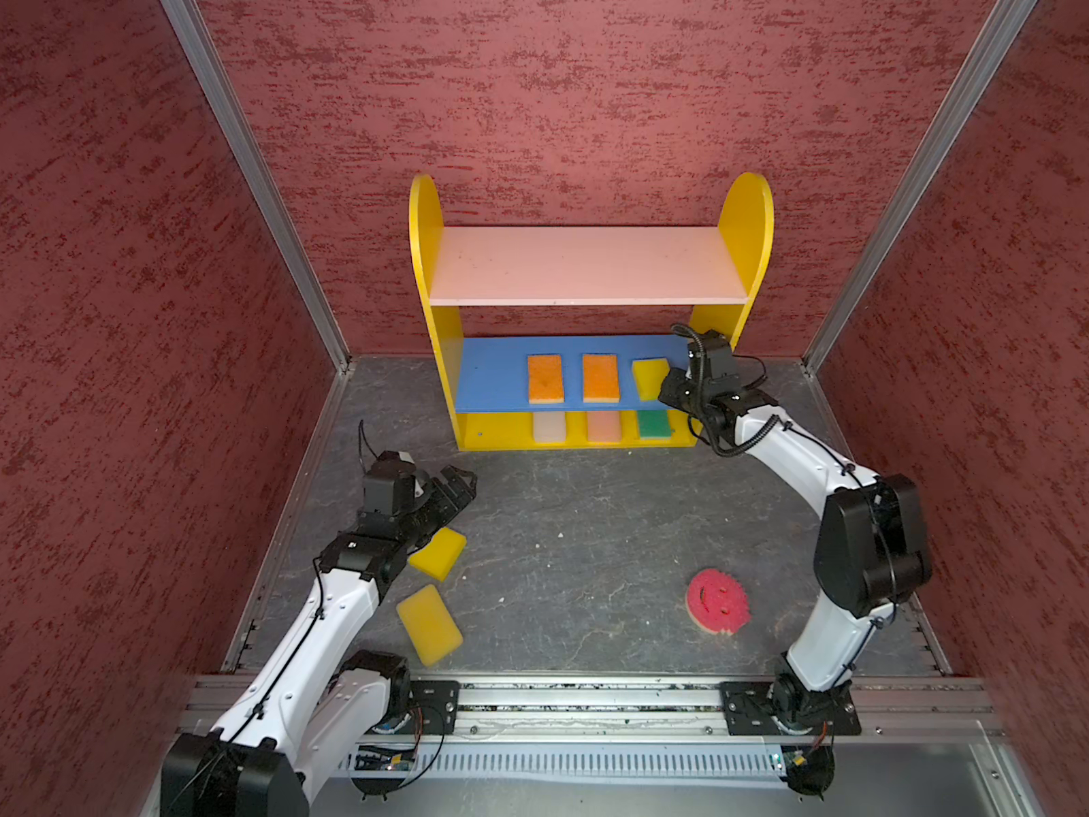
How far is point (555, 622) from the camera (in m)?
0.836
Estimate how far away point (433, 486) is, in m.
0.733
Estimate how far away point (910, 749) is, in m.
0.760
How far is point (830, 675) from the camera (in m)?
0.614
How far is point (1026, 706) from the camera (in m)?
0.706
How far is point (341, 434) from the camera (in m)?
1.093
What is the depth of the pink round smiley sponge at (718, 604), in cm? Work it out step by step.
Physical size: about 10.4 cm
Edge pixels: (697, 625), (740, 582)
Size in the image = sqrt((740 - 697)^2 + (625 - 582)^2) = 61 px
Focal length: about 490 px
Depth = focal length * physical size / size in the image = 490 * 10.4 / 61 = 83.5 cm
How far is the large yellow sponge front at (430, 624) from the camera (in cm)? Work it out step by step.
Physical size: about 12.0 cm
Edge pixels: (413, 591), (446, 656)
Size in the image = sqrt((446 - 413)^2 + (656 - 591)^2) = 73 px
Depth = focal length * physical size / size in the image = 490 * 12.0 / 73 = 80.5 cm
